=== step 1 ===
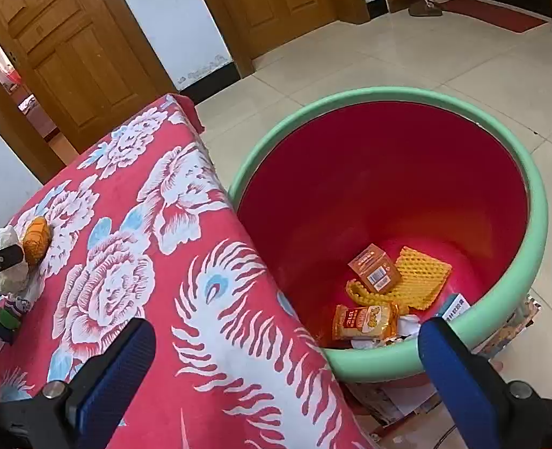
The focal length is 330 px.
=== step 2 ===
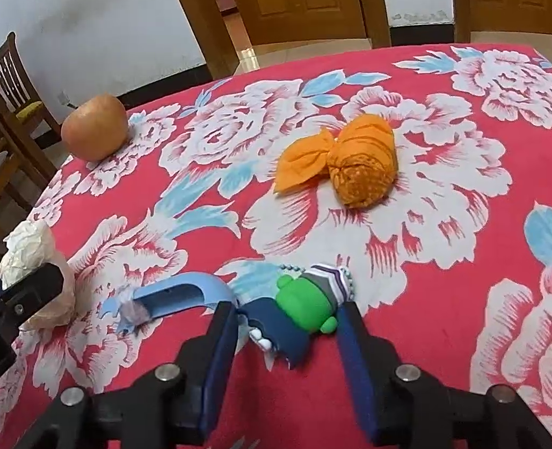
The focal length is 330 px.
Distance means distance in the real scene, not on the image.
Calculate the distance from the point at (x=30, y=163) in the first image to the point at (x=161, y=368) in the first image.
~1953 mm

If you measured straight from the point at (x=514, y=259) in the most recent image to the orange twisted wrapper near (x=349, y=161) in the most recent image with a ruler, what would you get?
~92 mm

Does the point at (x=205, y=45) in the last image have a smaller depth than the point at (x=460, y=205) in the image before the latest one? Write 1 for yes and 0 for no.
0

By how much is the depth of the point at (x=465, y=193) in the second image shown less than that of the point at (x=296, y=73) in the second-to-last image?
1454 mm

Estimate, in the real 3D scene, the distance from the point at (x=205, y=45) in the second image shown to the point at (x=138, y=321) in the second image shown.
~1760 mm

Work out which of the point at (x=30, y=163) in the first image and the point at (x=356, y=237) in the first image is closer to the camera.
the point at (x=356, y=237) in the first image

